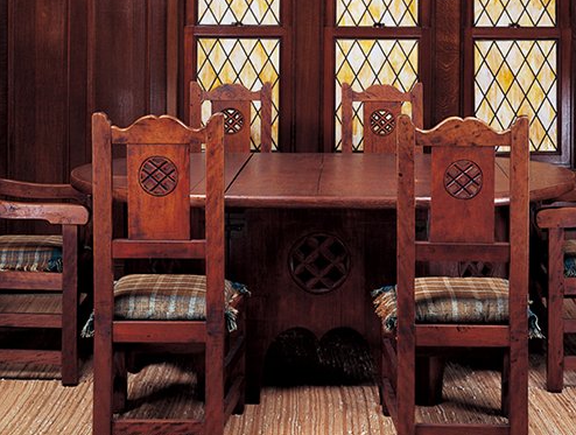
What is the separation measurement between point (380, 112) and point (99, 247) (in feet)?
7.48

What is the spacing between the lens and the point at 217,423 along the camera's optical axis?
3.12m

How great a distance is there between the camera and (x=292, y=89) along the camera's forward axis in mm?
5610

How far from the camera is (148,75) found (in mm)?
5607

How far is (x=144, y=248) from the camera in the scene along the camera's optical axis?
10.0ft

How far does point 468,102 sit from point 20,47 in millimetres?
2283

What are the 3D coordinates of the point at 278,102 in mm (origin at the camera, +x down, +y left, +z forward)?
(-587, 50, 5637)

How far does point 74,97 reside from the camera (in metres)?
5.66

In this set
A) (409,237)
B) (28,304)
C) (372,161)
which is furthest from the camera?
(28,304)

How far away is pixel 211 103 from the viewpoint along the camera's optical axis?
5082 mm

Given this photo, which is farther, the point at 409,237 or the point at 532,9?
the point at 532,9

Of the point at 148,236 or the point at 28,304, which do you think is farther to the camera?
the point at 28,304

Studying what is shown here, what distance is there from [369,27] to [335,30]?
17 centimetres

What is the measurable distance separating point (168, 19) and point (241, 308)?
2.35m

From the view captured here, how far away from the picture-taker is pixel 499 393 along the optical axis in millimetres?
3821

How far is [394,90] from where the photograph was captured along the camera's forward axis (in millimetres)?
5038

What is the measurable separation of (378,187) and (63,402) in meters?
1.27

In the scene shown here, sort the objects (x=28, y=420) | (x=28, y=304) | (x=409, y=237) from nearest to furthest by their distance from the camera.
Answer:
(x=409, y=237) → (x=28, y=420) → (x=28, y=304)

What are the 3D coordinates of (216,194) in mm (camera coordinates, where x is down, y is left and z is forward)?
(-64, 196, 3043)

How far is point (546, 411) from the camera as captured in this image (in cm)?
360

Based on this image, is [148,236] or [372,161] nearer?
[148,236]

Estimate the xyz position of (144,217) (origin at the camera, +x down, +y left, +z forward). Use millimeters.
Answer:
(0, 395, 3064)

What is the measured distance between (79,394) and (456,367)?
139 cm
